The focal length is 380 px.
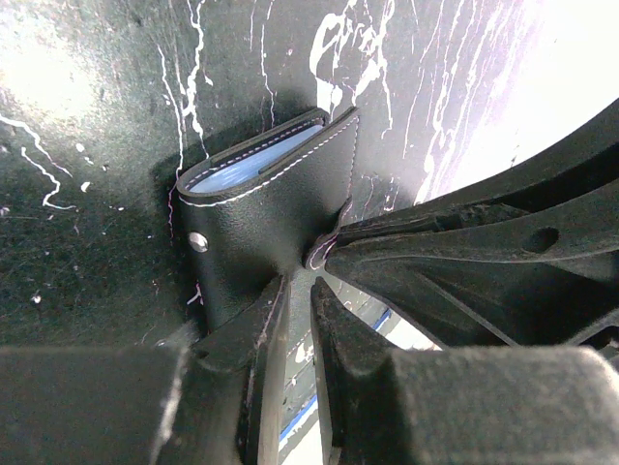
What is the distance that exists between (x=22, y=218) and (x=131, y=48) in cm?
4.3

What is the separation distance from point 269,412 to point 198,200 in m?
0.054

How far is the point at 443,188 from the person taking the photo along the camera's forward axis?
1.180ft

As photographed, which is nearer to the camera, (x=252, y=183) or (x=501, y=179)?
(x=252, y=183)

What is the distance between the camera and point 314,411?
33.1 centimetres

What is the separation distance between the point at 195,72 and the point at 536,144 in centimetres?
68.3

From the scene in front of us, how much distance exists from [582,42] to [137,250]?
0.664 metres

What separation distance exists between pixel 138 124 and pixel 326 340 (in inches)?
2.64

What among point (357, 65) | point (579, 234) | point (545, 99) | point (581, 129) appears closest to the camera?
point (579, 234)

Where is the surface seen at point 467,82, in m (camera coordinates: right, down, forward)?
(0.122, -0.112, 0.278)

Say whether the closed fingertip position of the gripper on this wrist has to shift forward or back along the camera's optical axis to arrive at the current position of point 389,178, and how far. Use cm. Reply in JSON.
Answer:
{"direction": "forward", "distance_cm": 8.6}

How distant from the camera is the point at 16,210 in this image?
77 mm

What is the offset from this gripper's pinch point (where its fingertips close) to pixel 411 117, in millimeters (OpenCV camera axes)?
(66, -88, 72)

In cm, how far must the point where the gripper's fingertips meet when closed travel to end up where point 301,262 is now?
0.9

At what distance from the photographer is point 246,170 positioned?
11.1 cm

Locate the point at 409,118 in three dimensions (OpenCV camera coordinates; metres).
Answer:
(0.062, -0.068, 0.220)

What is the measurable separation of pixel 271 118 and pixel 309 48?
0.026 meters

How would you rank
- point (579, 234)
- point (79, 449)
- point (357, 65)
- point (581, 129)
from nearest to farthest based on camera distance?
point (79, 449)
point (579, 234)
point (581, 129)
point (357, 65)

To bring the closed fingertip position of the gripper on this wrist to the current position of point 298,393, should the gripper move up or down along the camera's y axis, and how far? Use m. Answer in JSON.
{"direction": "down", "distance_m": 0.101}

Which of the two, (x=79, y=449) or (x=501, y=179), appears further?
(x=501, y=179)

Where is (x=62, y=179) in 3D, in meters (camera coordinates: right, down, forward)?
(-0.052, -0.012, 0.082)

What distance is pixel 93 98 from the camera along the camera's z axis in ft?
0.260

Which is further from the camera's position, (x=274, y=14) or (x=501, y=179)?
(x=501, y=179)

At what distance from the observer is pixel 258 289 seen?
136 mm

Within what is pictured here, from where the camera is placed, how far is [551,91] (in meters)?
0.573

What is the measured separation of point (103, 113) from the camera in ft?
0.270

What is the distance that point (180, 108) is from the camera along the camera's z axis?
9.7cm
